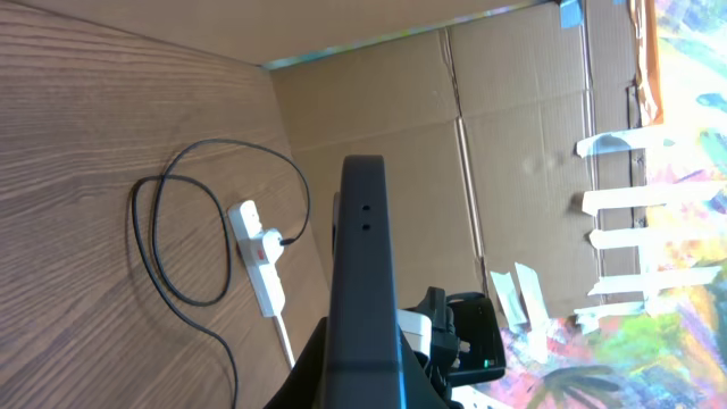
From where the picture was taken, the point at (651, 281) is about 96.9 cm away.
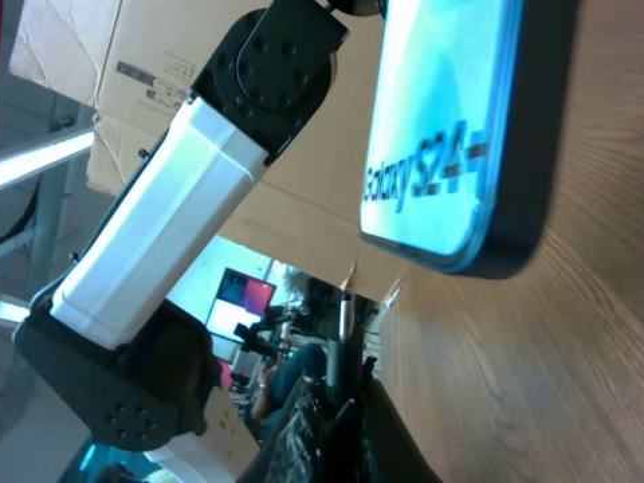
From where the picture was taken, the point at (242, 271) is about 417.6 cm away.
